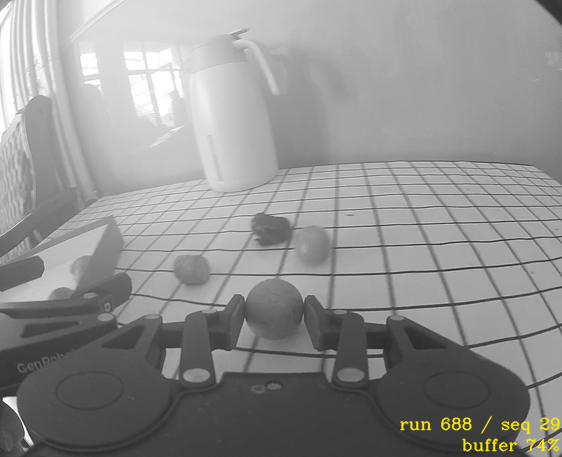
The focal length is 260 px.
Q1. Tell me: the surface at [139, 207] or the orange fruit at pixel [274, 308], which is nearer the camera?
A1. orange fruit at pixel [274, 308]

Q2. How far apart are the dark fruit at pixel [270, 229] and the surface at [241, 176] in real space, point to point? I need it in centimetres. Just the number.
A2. 19.4

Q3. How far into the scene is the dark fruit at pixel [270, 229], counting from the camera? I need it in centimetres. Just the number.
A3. 25.7

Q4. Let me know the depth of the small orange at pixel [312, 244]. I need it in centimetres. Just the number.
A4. 21.8

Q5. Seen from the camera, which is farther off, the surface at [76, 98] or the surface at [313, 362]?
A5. surface at [76, 98]

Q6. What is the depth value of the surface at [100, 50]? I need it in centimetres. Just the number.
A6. 45.7

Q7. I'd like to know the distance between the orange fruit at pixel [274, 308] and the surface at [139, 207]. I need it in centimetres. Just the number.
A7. 46.3

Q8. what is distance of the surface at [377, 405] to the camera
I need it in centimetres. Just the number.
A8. 4.5

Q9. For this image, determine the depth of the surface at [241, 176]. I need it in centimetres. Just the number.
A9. 41.9

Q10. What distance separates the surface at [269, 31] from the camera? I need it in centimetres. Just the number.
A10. 39.5

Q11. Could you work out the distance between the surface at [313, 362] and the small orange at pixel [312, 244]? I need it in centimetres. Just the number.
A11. 10.0

